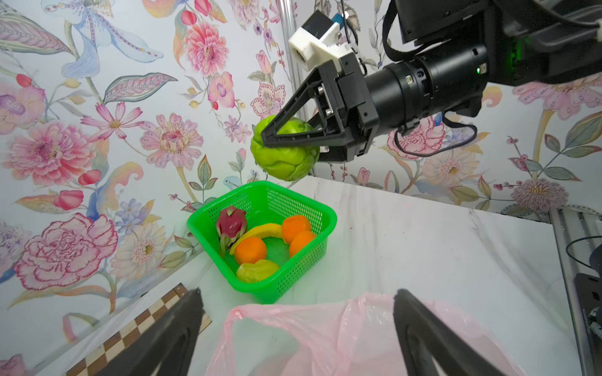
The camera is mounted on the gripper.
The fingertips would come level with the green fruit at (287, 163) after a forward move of 13.5 centimetres.
